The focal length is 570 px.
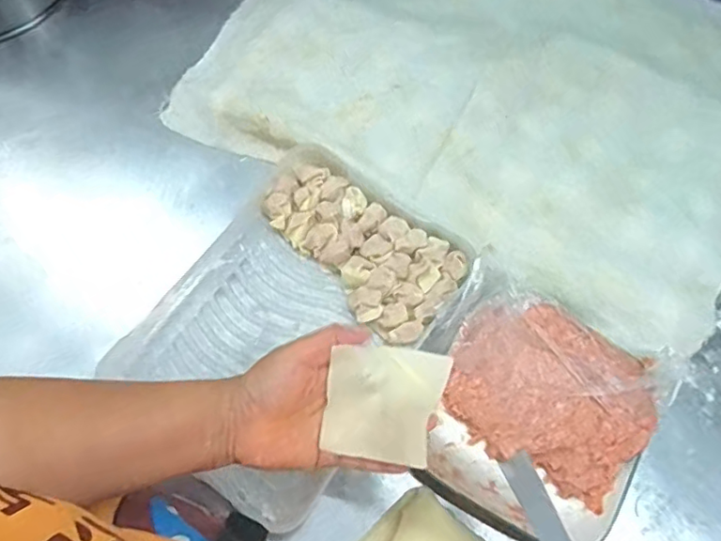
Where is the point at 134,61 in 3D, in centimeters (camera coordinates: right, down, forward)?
(-25.1, -23.3, 63.8)

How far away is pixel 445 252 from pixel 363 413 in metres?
0.21

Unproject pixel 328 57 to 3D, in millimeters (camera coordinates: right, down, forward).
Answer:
(-35, -227, 610)

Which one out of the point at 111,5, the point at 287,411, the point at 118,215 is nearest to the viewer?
the point at 287,411

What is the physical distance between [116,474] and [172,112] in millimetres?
408

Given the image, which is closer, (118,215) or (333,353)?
(333,353)

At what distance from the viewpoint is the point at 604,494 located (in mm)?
475

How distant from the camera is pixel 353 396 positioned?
0.39 m

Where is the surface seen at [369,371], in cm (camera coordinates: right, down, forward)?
(0.6, 6.9, 38.9)

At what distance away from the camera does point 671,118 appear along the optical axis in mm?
600

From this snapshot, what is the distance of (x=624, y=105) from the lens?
1.985 ft

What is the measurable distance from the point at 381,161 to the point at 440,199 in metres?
0.07

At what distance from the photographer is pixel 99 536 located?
251 millimetres

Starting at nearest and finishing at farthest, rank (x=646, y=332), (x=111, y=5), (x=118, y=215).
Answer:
1. (x=646, y=332)
2. (x=118, y=215)
3. (x=111, y=5)

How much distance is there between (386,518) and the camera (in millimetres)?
483

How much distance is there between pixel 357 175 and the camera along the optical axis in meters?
0.58

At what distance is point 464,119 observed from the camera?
1.922 ft

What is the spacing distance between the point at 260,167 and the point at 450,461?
340 millimetres

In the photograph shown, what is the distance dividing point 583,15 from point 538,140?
0.18 meters

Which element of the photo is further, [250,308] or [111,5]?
[111,5]

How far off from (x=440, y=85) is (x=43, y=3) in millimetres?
455

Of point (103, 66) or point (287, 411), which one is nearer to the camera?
point (287, 411)

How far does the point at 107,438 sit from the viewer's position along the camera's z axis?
0.34m
